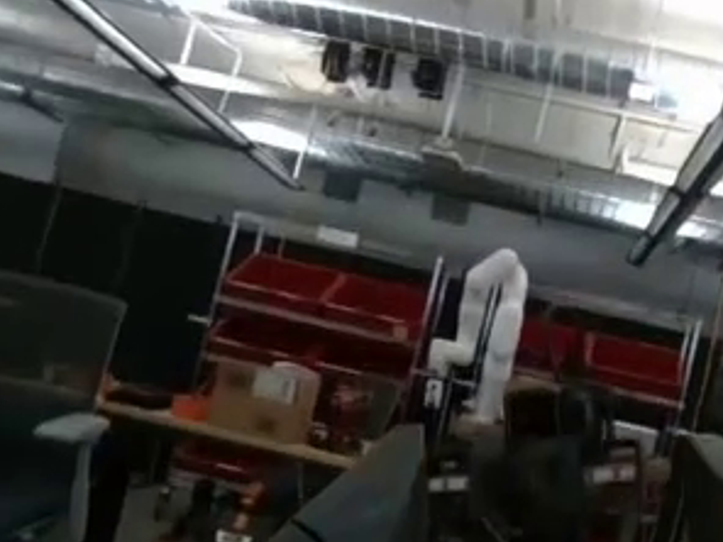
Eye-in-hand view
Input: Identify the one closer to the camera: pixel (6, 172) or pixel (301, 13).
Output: pixel (301, 13)
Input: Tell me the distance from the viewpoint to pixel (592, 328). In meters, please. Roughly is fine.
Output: 4.2
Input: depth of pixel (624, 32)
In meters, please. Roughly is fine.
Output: 3.6
